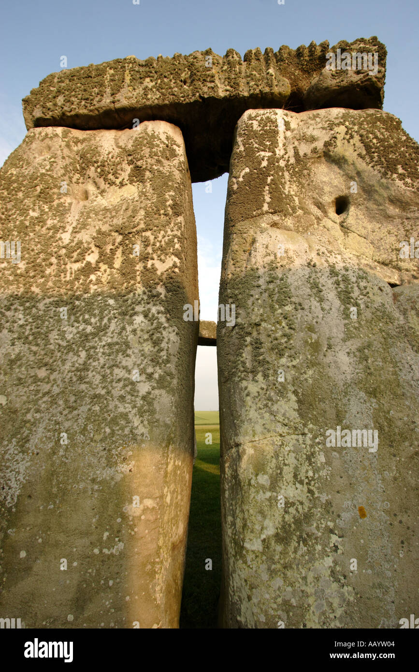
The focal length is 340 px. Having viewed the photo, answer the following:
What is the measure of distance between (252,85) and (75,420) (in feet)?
8.22

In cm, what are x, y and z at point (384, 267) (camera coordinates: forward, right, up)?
(214, 109, 43)

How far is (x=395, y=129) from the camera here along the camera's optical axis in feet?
7.64

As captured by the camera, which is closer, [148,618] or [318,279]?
[148,618]

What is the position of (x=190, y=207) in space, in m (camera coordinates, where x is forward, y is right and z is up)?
(2.57, -0.14, 0.96)

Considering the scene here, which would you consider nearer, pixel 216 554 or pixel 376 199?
pixel 376 199

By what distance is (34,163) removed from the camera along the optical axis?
2.48m

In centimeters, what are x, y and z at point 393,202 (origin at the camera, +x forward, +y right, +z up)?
(221, 118, 86)

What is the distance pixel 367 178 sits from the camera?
2.27 metres

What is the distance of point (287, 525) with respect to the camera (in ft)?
5.22

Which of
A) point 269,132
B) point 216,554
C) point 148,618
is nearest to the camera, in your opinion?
point 148,618

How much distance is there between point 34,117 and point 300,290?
2391 mm

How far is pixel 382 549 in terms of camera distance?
5.10 feet

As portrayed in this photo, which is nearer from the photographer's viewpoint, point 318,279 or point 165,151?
point 318,279

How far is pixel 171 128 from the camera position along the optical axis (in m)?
2.58

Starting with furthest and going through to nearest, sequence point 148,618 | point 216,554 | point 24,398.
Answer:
1. point 216,554
2. point 24,398
3. point 148,618

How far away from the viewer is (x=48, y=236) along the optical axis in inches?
89.9

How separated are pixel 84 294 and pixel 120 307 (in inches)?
10.2

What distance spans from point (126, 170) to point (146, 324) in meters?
1.22

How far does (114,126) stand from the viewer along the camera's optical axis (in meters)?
2.65

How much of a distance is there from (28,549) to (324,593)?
1.38 meters

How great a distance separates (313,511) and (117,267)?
1.76 metres

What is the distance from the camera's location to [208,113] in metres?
2.57
